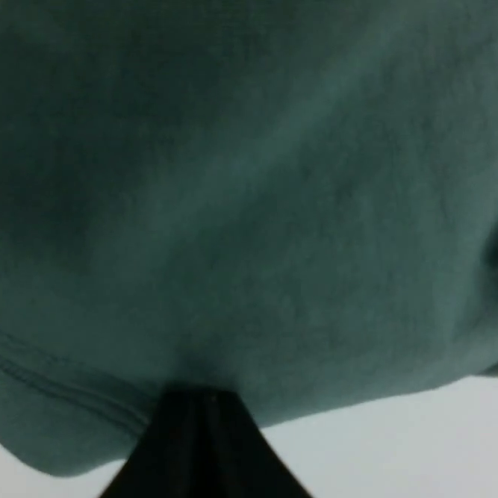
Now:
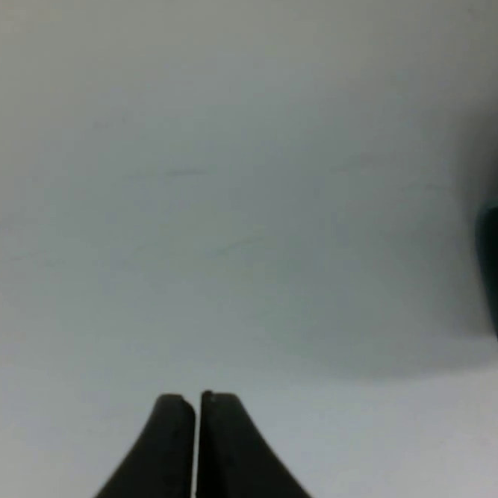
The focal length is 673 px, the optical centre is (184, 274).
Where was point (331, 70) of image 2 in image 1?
out of view
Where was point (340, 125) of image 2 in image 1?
out of view
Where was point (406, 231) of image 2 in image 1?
out of view
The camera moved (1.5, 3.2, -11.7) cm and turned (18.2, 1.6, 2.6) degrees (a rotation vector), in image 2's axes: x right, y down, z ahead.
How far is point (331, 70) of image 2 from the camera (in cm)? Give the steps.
In image 1: out of view, so can't triangulate
Depth by eye ≈ 24.3 cm
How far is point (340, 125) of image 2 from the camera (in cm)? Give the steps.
In image 1: out of view, so can't triangulate
Depth by eye ≈ 24.8 cm
